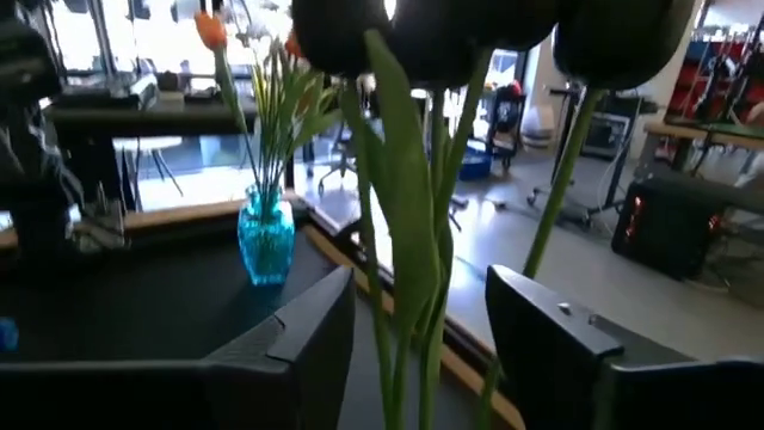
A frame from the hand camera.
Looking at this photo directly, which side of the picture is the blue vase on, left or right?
left
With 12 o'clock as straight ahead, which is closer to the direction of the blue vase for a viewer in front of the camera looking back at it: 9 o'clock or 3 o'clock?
3 o'clock
